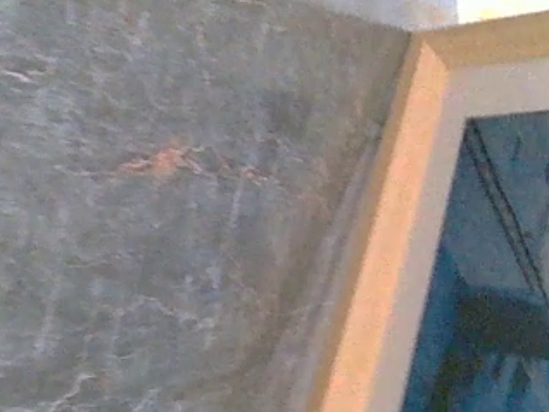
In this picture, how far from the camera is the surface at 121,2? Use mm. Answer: roughly 179 millimeters
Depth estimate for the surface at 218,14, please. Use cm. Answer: roughly 23.0 centimeters
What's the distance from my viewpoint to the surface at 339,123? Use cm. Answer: roughly 38.2 centimeters
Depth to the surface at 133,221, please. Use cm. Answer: roughly 20.3 centimeters
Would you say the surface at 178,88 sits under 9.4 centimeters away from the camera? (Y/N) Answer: N
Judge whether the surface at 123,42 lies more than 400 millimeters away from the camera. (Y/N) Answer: N
